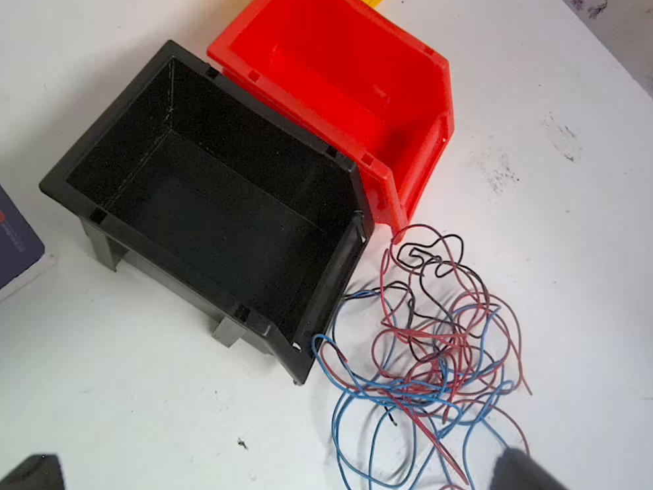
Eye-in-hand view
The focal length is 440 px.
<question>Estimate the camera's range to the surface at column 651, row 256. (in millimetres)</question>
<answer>464 millimeters</answer>
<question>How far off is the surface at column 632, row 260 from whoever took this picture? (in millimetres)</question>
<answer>454 millimeters</answer>
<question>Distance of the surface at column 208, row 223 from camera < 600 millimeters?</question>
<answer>Yes</answer>
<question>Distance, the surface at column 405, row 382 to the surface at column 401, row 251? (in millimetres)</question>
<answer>87 millimeters</answer>
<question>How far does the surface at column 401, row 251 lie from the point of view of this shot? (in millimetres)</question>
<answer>333 millimeters</answer>
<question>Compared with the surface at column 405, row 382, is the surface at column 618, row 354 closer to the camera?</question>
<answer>No</answer>
